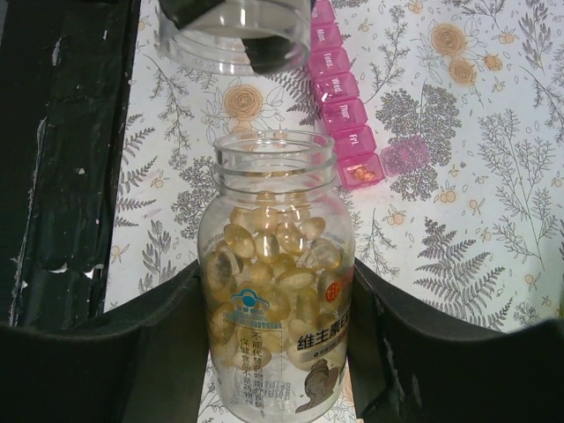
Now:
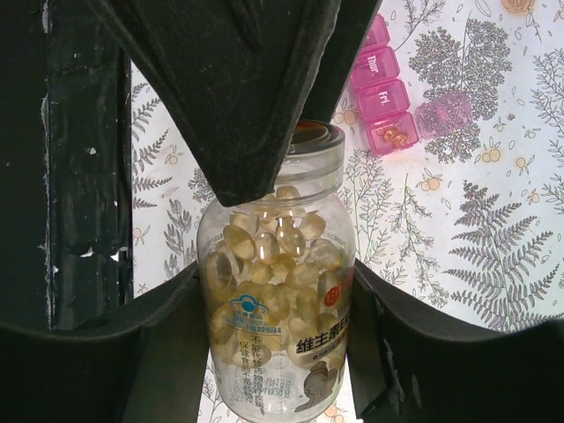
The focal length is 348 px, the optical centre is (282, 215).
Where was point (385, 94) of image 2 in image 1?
[355, 137]
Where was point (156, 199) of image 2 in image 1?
[138, 219]
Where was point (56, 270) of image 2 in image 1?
[25, 285]
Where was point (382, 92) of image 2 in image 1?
[352, 135]
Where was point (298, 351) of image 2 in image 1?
moved
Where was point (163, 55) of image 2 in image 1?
moved
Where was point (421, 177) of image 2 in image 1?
[387, 212]
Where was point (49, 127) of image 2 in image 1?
[43, 146]
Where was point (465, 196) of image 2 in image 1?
[427, 231]
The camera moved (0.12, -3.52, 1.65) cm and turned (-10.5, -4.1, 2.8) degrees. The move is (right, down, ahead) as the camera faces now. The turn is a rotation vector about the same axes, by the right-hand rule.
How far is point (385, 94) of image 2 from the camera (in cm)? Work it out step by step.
Match in image 1: (355, 137)
Lens distortion: small
Without the rotation = (355, 137) rotated by (10.5, 4.1, -2.8) degrees = (381, 60)
Disparity in y = 60 - 94 = -34 px
Pixels from centre = 60 - 215 = -155 px
Depth = (focal length × move down - pixels from centre × move ahead) / disparity = (348 × (-3.52) - (-155) × 1.65) / (-34) = (-1224.96 - (-255.75)) / (-34) = -969.21 / (-34) = 28.5 cm
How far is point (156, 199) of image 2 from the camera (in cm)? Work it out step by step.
Match in image 1: (138, 219)
Lens distortion: small
Without the rotation = (138, 219) rotated by (10.5, 4.1, -2.8) degrees = (164, 162)
Disparity in y = 162 - 199 = -37 px
Pixels from centre = 162 - 215 = -53 px
Depth = (focal length × move down - pixels from centre × move ahead) / disparity = (348 × (-3.52) - (-53) × 1.65) / (-37) = (-1224.96 - (-87.45)) / (-37) = -1137.51 / (-37) = 30.7 cm
